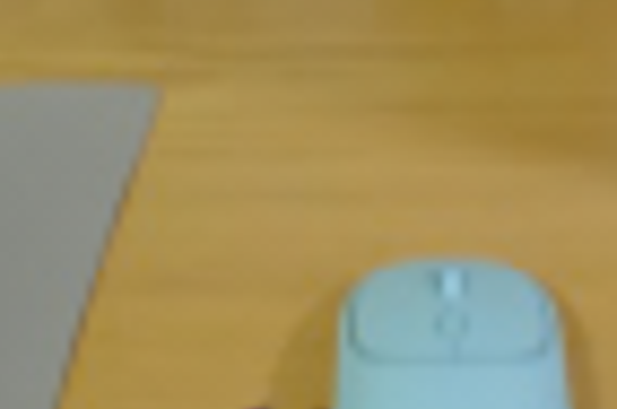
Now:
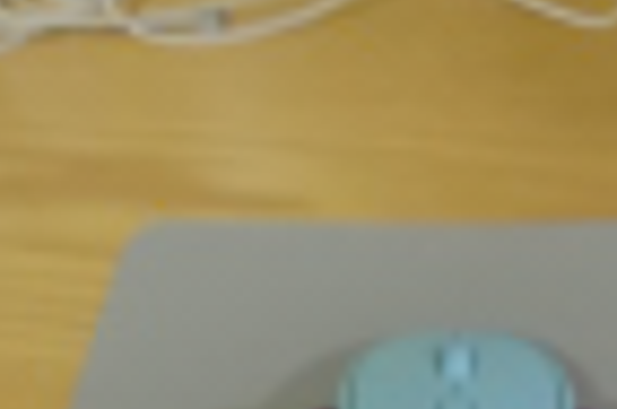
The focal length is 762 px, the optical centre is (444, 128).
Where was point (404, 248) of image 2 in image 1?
out of view
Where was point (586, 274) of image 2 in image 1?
out of view
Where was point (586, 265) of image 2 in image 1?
out of view
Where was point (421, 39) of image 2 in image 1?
out of view
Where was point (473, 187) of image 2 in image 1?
out of view
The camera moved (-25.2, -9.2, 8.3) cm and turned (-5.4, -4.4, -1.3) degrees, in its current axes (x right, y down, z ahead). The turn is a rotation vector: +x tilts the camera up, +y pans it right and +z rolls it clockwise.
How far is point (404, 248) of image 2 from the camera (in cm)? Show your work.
Match in image 1: out of view, so can't triangulate
Depth ≈ 26.3 cm
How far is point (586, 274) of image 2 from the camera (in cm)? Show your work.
Match in image 1: out of view, so can't triangulate
Depth ≈ 25.2 cm
